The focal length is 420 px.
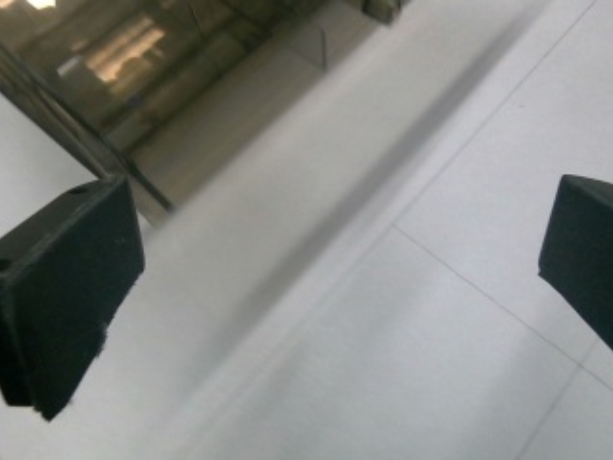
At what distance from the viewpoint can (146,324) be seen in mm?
182

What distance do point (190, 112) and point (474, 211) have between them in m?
0.151

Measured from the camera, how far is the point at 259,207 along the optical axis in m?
0.199

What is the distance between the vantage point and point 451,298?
0.566 ft

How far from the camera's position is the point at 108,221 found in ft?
0.261

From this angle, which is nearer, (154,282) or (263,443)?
(263,443)

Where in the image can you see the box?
[148, 58]

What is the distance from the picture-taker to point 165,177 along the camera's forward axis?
0.212m

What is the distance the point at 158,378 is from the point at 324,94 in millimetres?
159

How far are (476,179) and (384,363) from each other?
0.311 feet

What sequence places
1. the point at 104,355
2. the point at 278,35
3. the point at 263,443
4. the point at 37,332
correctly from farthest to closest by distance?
the point at 278,35 > the point at 104,355 > the point at 263,443 > the point at 37,332

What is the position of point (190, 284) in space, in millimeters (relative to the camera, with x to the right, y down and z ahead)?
(-52, 24, 187)

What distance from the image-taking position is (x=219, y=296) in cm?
18.4

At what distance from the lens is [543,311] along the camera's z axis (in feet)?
0.545

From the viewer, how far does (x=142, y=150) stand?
0.212 meters

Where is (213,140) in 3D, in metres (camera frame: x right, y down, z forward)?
(-0.048, -0.046, 0.218)

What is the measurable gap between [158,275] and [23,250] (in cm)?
13.3

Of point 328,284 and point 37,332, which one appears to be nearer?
point 37,332
